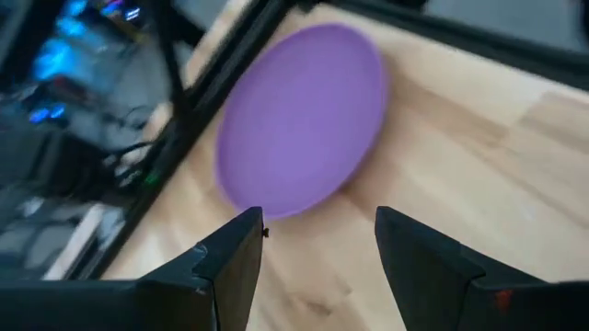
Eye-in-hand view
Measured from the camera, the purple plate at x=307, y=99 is 0.31 m away.
